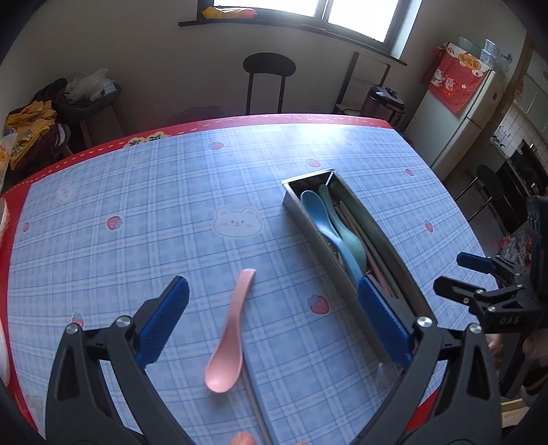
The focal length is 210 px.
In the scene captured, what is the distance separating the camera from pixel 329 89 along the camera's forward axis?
119.3 centimetres

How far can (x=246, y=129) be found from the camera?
1.352 feet

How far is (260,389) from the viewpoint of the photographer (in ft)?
0.574

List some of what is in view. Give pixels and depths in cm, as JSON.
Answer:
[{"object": "green spoon", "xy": [353, 241], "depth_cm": 27.6}, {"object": "fridge", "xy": [442, 126], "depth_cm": 117.9}, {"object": "pink spoon", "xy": [228, 342], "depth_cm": 19.1}, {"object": "blue spoon", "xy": [325, 224], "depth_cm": 27.5}, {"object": "steel utensil tray", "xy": [291, 196], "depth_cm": 27.6}]

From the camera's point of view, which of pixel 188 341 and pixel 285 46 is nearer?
pixel 188 341

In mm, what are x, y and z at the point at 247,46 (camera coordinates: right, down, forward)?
(-134, -887, 797)

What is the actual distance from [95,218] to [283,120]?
43.8 centimetres

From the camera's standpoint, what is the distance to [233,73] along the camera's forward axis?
2.974 ft

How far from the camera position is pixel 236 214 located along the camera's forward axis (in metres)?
0.294

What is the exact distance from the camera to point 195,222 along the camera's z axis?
277 millimetres

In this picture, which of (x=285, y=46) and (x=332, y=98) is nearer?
(x=285, y=46)

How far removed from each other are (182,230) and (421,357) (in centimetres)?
28.2

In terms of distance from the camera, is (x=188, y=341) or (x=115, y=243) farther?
(x=115, y=243)

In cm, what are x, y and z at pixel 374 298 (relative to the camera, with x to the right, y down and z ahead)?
(5.0, 3.9, 9.1)

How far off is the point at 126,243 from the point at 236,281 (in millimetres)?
164

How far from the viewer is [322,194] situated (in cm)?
32.5

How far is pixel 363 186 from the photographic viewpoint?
0.374 meters

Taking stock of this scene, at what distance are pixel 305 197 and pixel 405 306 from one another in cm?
22.0
